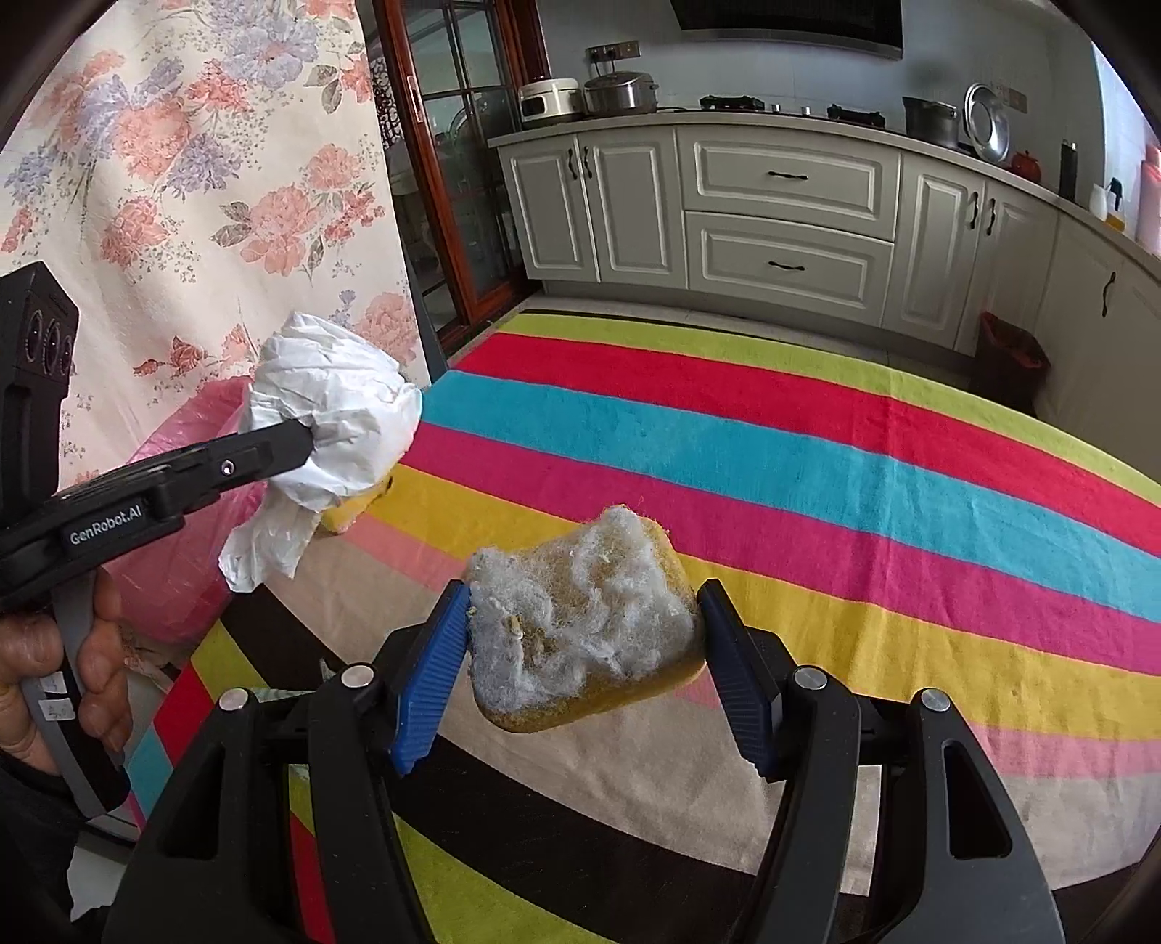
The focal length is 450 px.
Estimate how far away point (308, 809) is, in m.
0.141
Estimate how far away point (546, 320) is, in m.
0.421
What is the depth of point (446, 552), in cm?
24.2
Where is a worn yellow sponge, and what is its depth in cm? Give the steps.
Pixel: (582, 624)
Endpoints: (471, 653), (688, 583)
Span in the image = sqrt((688 - 471)**2 + (653 - 583)**2) = 228 px
Actual span ~ 5.9 cm
Distance = focal length * actual span / span in the image = 450 * 5.9 / 228 = 11.6 cm
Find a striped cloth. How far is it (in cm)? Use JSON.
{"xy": [908, 529], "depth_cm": 19.7}
